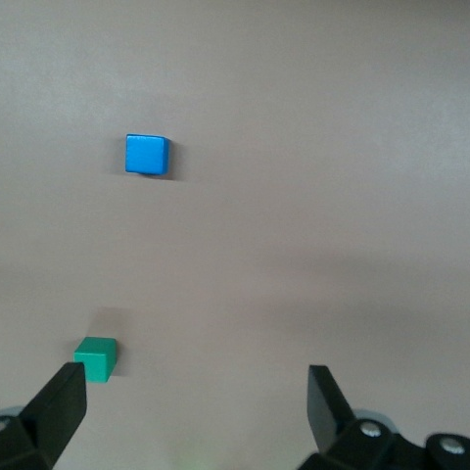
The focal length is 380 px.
- how far in front of the tool tip is the blue cube, along the approach
Give it in metres.
- The blue cube is 0.354 m ahead.
- Say whether the arm needs to shift left or right to align with the blue cube.
- Left.
- In the wrist-mounted camera's picture, how far above or below the tool's aim does the blue cube appear, in metres?
- Moving 0.128 m up aligns it.
